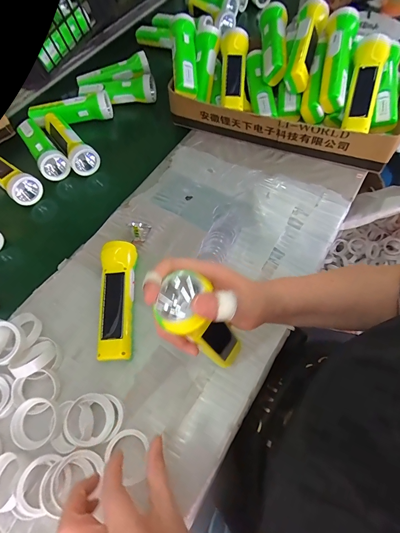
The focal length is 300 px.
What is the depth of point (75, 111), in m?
0.546
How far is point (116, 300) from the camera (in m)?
0.386
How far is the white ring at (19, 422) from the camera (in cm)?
35.4
